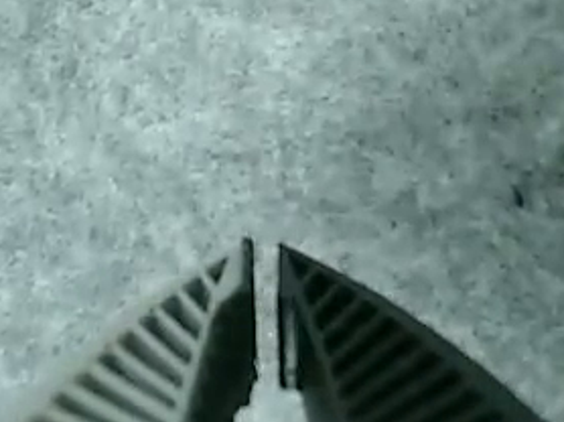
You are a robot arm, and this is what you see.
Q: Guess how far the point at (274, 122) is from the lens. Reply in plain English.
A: The z-distance from the camera to the point at (274, 122) is 13.5 centimeters.
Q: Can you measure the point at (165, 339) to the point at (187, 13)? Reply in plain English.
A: A straight line from the point at (165, 339) to the point at (187, 13) would be 5.2 centimeters long.
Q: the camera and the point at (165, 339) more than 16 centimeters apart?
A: No
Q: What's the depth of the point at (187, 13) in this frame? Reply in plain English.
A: The point at (187, 13) is at a depth of 13.6 centimeters.
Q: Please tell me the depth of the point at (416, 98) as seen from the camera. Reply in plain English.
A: The point at (416, 98) lies at roughly 13.0 centimeters from the camera.
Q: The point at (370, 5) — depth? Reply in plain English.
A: The distance between the lens and the point at (370, 5) is 12.9 centimeters.
